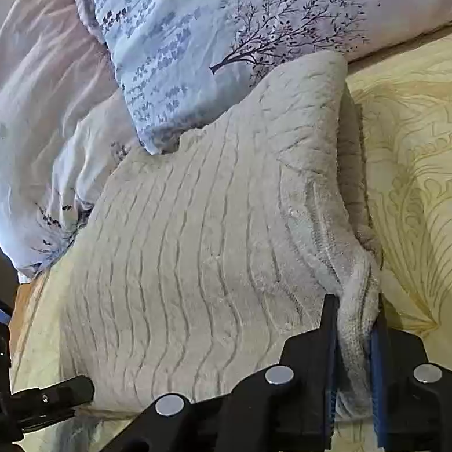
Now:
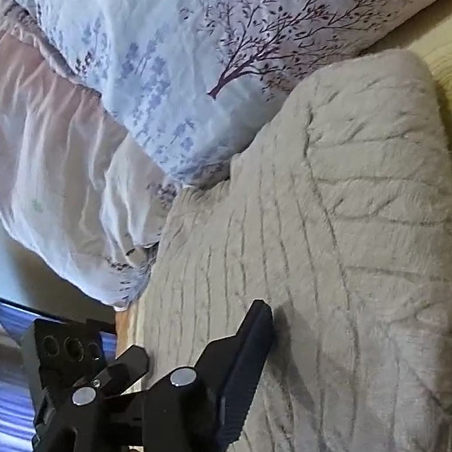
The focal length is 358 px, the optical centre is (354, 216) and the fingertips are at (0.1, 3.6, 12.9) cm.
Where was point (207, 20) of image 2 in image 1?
[236, 14]
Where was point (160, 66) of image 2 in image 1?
[185, 36]
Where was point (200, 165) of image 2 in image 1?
[175, 127]
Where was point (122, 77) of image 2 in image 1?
[148, 36]
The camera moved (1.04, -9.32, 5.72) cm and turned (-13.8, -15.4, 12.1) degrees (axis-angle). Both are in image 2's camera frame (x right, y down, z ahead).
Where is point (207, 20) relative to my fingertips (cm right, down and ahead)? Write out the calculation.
Same point in image 1: (236, 14)
Lens distortion: too large to triangulate
Estimated depth ~ 16.2 cm
Right of the camera ~ -8.0 cm
Down from the camera ~ -10.7 cm
Offset = (right, down, depth) - fingertips = (-8.0, -10.7, 16.2) - (0.1, 3.6, 12.9) = (-8.1, -14.3, 3.3) cm
If I closed now, would that point be between the fingertips? no
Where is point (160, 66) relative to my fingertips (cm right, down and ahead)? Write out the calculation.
Same point in image 1: (185, 36)
Lens distortion: too large to triangulate
Estimated depth ~ 19.3 cm
Right of the camera ~ -12.6 cm
Down from the camera ~ -9.7 cm
Offset = (right, down, depth) - fingertips = (-12.6, -9.7, 19.3) - (0.1, 3.6, 12.9) = (-12.7, -13.3, 6.4) cm
If I closed now, would that point be between the fingertips? no
